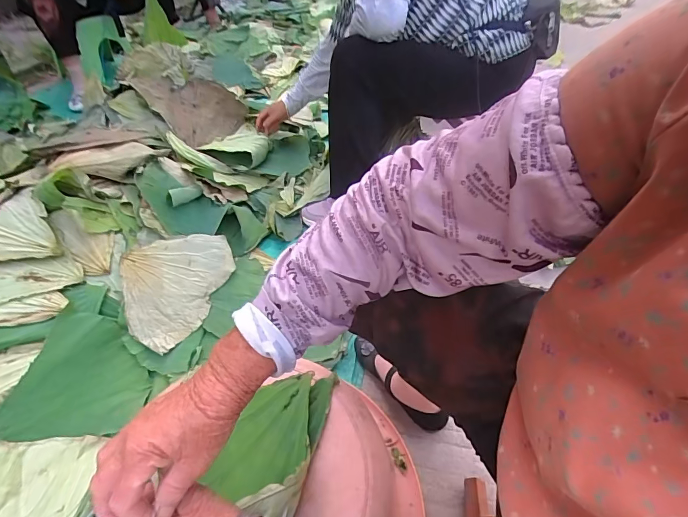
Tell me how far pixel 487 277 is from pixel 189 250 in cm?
78.4

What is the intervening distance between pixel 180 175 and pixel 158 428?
91.9cm

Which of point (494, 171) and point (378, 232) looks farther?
point (378, 232)

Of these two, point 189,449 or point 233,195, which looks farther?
point 233,195

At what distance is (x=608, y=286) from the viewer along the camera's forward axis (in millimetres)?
220

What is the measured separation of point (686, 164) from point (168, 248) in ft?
3.057

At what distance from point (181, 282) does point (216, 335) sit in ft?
0.516

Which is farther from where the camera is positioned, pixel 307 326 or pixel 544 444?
pixel 307 326

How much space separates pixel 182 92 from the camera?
1.296 metres

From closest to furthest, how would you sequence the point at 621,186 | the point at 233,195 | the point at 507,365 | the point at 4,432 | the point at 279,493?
the point at 621,186 → the point at 507,365 → the point at 279,493 → the point at 4,432 → the point at 233,195

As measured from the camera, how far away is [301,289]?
315mm

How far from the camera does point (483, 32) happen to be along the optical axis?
855 mm

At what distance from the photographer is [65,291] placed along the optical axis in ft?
2.725

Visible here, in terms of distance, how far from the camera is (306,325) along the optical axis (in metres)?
0.316

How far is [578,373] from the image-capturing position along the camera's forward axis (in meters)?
0.237

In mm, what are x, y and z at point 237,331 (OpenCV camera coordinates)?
(-88, 60, 320)

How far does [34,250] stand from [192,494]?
2.631 feet

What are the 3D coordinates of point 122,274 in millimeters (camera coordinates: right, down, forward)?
(-507, 36, 897)

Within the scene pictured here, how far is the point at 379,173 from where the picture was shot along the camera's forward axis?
0.311m

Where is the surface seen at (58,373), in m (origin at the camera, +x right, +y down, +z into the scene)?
(-0.520, 0.210, 0.712)

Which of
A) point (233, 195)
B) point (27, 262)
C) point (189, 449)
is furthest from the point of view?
point (233, 195)

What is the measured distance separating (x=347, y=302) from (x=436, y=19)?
2.682 ft

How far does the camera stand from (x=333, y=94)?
1019 millimetres
